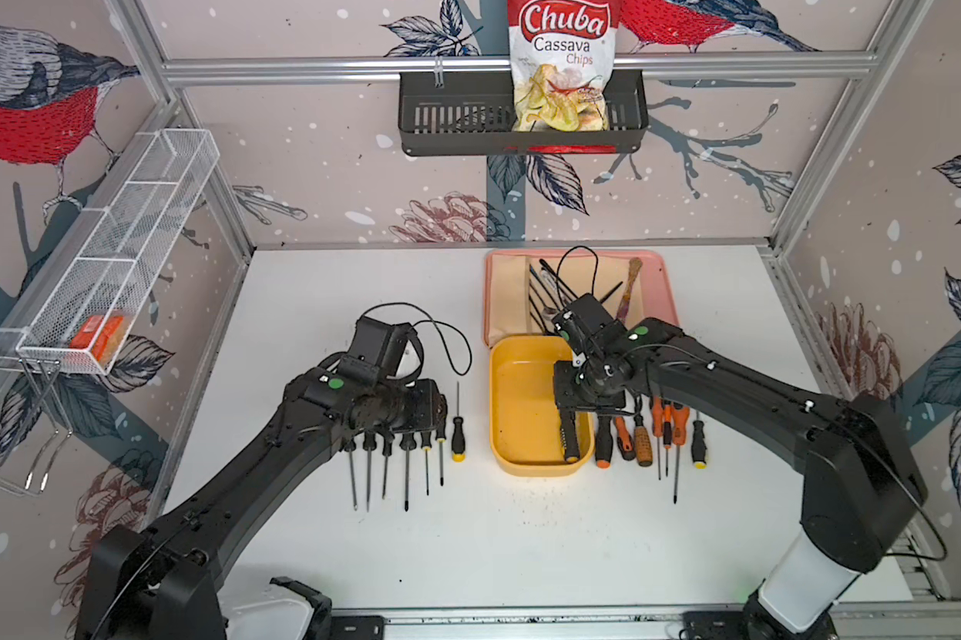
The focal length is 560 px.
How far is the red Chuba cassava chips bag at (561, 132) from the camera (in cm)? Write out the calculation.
Edges: (516, 132), (606, 133)
Physical span ≈ 14.3 cm
Span in pixels = √((606 − 516)² + (133 − 132)²) = 90 px
Depth = focal length × physical span / span in pixels = 560 × 14.3 / 90 = 89.0 cm
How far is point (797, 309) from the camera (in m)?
1.16
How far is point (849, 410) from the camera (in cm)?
48.6
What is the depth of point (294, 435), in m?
0.53
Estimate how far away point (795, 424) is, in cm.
48.9
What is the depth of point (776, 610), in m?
0.63
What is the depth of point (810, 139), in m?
1.11
